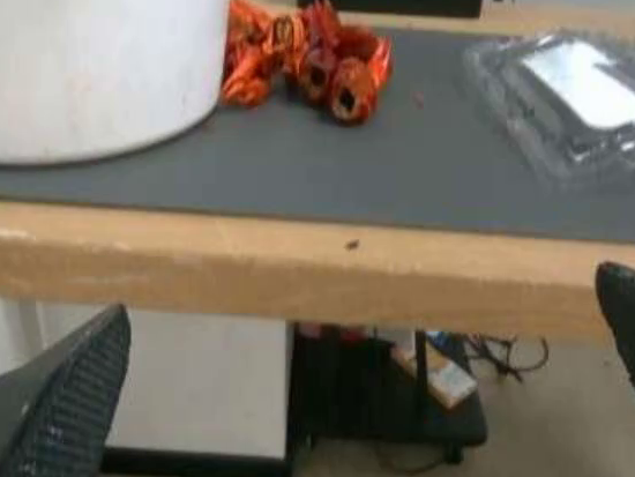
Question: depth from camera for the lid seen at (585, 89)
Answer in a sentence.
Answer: The lid seen at (585, 89) has a depth from the camera of 13.3 in.

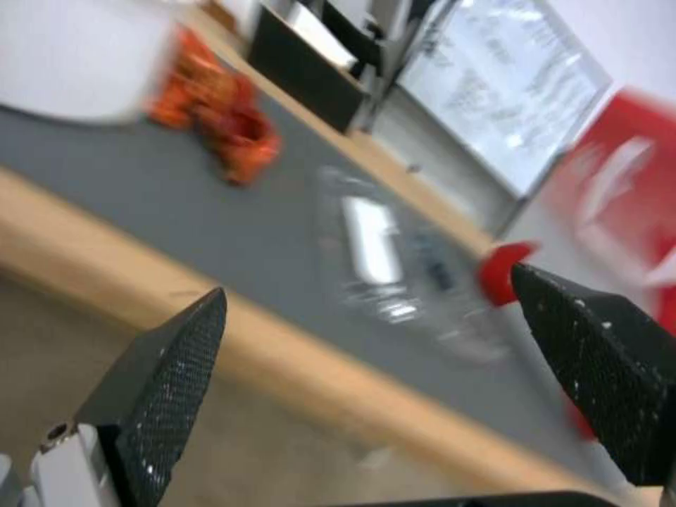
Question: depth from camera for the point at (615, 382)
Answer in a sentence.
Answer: The point at (615, 382) has a depth from the camera of 3.0 in.

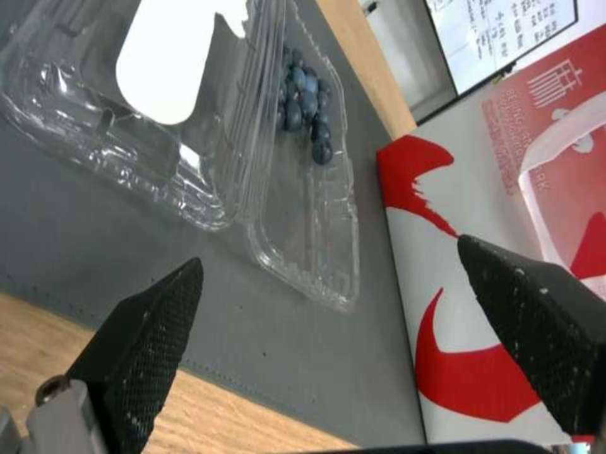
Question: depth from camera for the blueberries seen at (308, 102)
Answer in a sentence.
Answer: The blueberries seen at (308, 102) has a depth from the camera of 10.6 in.

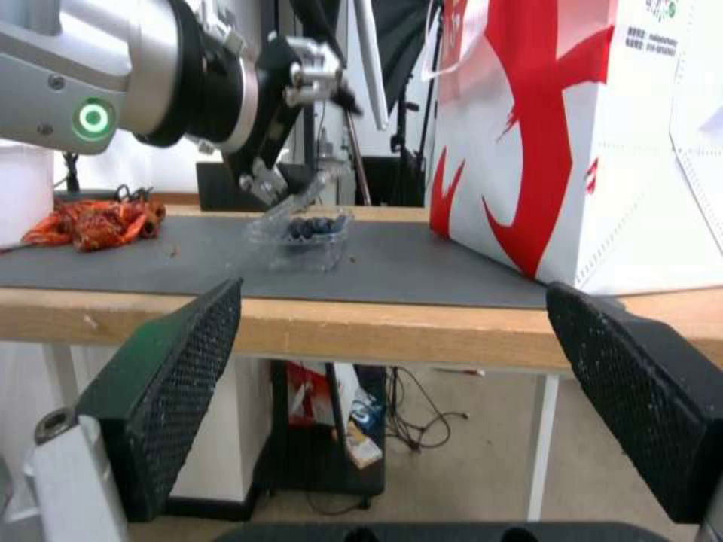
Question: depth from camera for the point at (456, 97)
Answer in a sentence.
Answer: The point at (456, 97) has a depth from the camera of 17.8 in.

